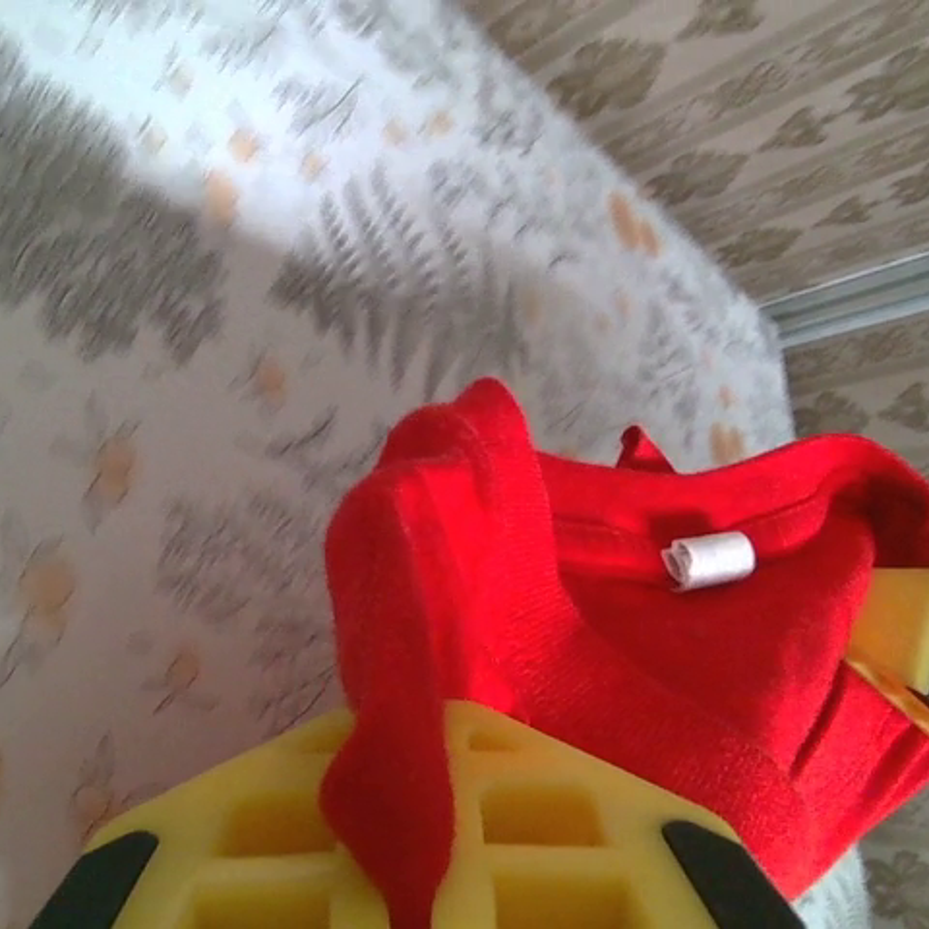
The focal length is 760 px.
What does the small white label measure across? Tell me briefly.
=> Around 0.011 metres, I'd say.
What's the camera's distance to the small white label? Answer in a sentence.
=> The small white label sits about 0.163 metres away.
